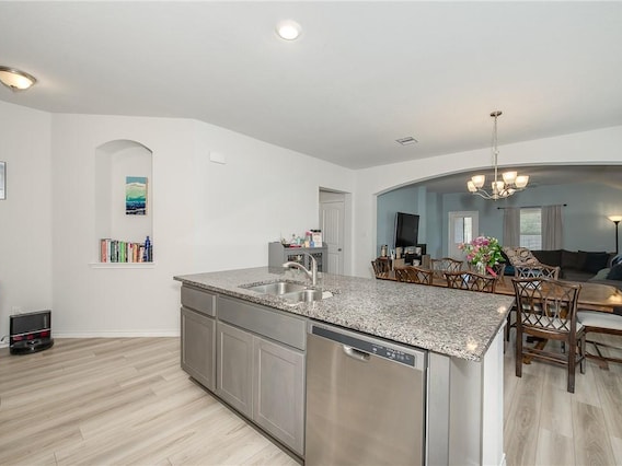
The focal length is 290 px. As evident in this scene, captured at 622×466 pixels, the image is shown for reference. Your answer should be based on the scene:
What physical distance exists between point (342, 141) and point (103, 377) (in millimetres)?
3755

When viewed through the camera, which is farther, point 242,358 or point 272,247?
point 272,247

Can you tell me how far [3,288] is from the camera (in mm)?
3291

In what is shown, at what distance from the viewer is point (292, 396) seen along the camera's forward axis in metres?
1.63

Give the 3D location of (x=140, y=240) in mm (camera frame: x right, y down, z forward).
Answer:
(-2229, 94, 3936)

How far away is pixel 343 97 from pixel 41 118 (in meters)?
3.45

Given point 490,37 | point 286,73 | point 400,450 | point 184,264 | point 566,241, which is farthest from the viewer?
point 566,241

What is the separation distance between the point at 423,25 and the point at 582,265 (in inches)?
294

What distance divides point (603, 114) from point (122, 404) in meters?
5.30

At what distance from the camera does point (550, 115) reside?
3035 mm

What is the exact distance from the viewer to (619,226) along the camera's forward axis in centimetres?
640

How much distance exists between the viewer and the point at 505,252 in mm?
6849

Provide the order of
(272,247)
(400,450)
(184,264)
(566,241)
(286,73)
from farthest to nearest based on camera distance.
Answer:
(566,241), (272,247), (184,264), (286,73), (400,450)

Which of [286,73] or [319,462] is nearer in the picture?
[319,462]

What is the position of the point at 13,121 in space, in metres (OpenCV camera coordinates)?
(-3.21, -1.20, 3.31)

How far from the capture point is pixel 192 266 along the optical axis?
352 cm

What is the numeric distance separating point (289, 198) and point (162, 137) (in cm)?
190

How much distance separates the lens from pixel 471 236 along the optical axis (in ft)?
28.5

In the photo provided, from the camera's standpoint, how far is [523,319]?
2.69 m

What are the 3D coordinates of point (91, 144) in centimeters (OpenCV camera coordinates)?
(-257, -103, 354)

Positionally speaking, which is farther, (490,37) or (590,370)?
(590,370)

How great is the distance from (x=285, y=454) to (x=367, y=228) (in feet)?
14.6

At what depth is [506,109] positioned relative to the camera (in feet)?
9.60
